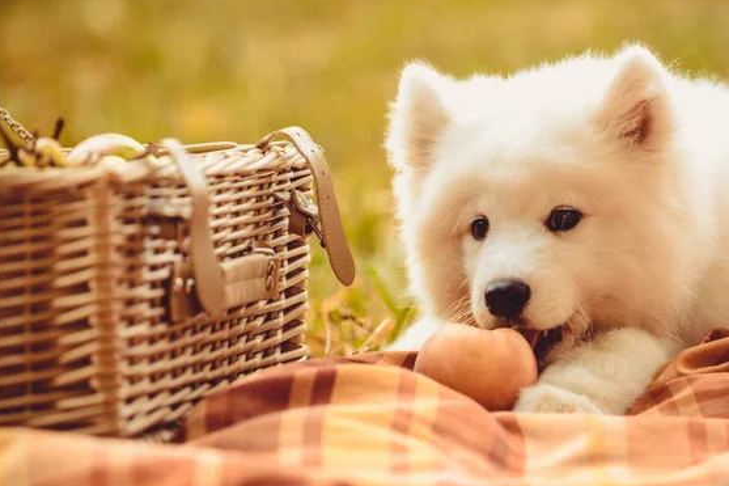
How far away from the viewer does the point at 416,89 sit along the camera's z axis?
8.73 feet

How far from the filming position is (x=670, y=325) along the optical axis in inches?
97.4

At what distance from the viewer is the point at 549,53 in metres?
6.47

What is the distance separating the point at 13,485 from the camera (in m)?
1.55

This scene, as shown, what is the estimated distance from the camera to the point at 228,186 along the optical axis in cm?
216

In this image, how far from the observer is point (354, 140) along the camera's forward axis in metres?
6.05

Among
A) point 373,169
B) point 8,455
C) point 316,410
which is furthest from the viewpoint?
point 373,169

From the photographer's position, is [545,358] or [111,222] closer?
[111,222]

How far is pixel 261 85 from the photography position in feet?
23.3

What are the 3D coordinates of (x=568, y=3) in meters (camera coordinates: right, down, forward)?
(1.83, -2.14, 8.30)

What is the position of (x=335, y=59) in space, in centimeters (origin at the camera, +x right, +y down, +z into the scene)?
(-23, -150, 764)

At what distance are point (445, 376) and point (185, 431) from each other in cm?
60

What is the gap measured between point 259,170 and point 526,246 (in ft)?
2.25

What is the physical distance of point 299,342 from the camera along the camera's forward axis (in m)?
2.57

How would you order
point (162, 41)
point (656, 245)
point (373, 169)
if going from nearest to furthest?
point (656, 245)
point (373, 169)
point (162, 41)

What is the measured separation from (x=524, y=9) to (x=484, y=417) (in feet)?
21.9

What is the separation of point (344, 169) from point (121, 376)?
3793 mm

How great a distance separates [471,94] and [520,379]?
947 mm

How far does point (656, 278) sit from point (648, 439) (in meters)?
0.65

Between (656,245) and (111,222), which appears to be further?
(656,245)

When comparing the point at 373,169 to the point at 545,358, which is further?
the point at 373,169

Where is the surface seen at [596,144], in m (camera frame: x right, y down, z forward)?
(0.60, -0.25, 2.39)

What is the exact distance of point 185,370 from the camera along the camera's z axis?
2.10m
